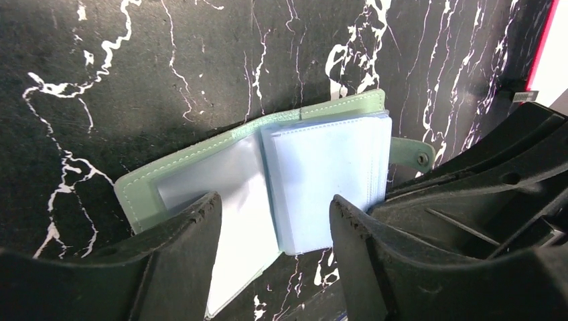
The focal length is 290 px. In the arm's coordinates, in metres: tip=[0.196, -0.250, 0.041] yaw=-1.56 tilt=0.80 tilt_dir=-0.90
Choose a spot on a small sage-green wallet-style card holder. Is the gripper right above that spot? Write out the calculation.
Small sage-green wallet-style card holder: pixel (220, 165)
Spot straight below the gripper: (250, 182)
Error right in the image ~ -0.018 m
Error up in the image ~ 0.016 m
Image right, in the arm's axes = (cos(yaw), sin(yaw)) = (cos(-1.56), sin(-1.56)) = (0.011, -1.000)
Image up, in the arm's axes = (-sin(yaw), cos(yaw)) = (1.000, 0.011)
Move = error right * image right + error up * image up = -0.018 * (0.011, -1.000) + 0.016 * (1.000, 0.011) = (0.016, 0.018) m
Target = tip + move = (0.196, -0.250) + (0.016, 0.018) = (0.212, -0.232) m
Distance to move = sqrt(0.016**2 + 0.018**2) = 0.024 m
Lined up (within 0.02 m)? 0.024 >= 0.02, so no
